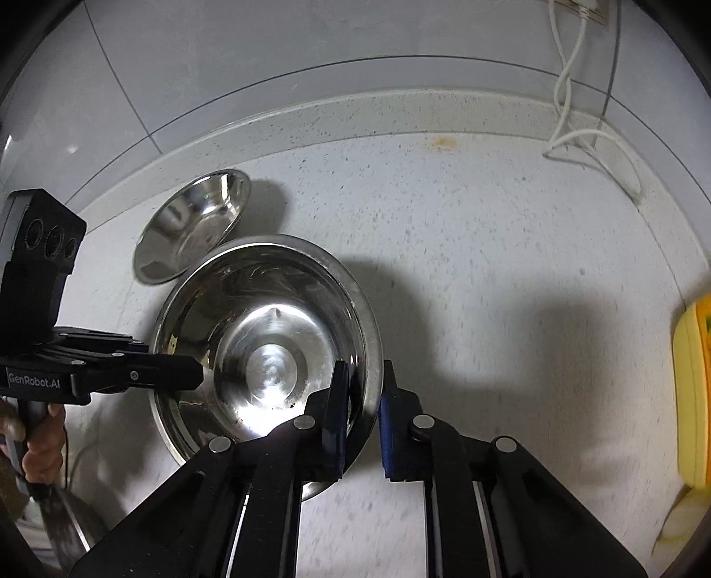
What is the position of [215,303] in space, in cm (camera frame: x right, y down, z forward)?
(-7.8, 0.2, 13.7)

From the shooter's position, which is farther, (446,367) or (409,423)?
(446,367)

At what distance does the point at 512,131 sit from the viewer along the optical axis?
0.731 feet

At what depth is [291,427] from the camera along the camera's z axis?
0.233ft

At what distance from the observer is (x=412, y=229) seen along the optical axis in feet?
0.600

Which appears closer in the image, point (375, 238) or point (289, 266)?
point (289, 266)

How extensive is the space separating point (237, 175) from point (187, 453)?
0.210 metres

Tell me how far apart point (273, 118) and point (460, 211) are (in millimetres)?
213

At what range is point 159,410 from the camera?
0.328 feet

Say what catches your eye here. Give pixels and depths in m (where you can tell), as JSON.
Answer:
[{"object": "yellow detergent bottle", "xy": [693, 400]}, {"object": "steel bowl", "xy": [266, 320], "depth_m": 0.146}, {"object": "white cable", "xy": [591, 146]}]

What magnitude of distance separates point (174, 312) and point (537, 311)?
0.207 meters

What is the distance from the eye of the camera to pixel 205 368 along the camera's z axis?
0.425 feet

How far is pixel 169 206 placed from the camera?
0.216m

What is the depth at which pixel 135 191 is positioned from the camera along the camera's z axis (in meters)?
0.293

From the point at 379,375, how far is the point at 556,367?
4.32 inches

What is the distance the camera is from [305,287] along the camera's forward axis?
137 millimetres

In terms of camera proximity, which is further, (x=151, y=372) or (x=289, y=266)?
(x=289, y=266)

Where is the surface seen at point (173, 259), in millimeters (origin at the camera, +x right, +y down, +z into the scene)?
(-165, -36, 204)
